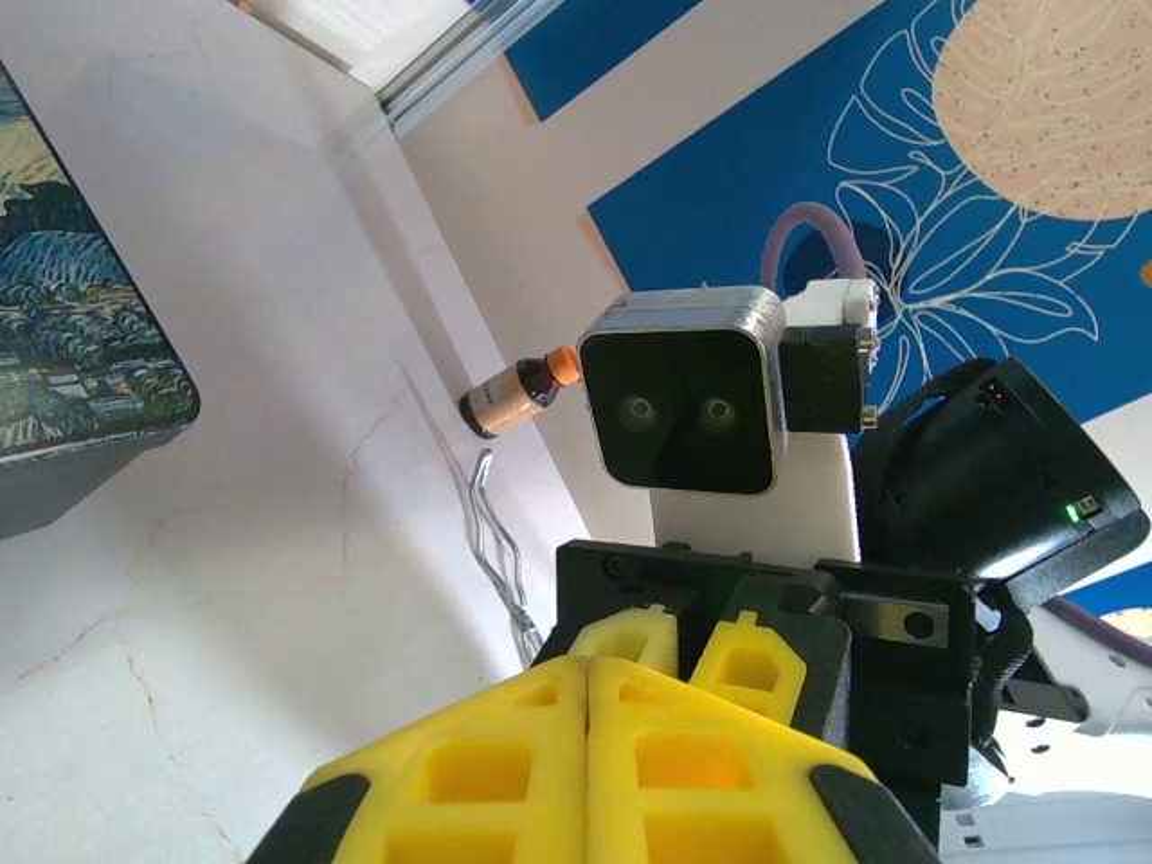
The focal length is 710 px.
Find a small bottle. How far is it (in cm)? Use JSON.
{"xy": [526, 387], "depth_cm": 55.2}
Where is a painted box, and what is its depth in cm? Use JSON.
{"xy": [98, 387], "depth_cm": 21.5}
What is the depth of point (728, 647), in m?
0.135
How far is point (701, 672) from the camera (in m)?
0.132
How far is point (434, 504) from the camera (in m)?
0.486
